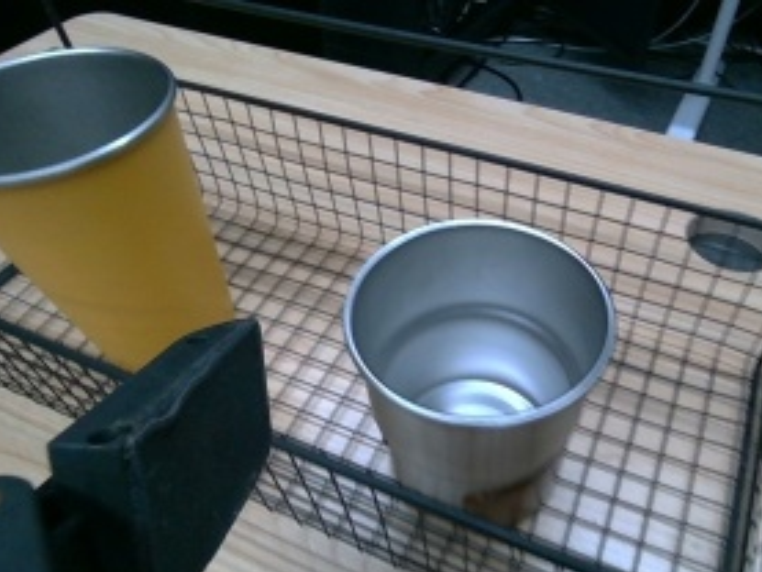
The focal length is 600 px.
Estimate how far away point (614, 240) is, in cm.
31.9
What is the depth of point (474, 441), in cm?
15.8
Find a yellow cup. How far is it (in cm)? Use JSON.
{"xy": [89, 207], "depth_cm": 18.8}
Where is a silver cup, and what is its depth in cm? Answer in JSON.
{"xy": [480, 358], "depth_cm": 23.2}
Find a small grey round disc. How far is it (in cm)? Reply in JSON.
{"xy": [730, 243], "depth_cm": 31.8}
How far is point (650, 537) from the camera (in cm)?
21.7
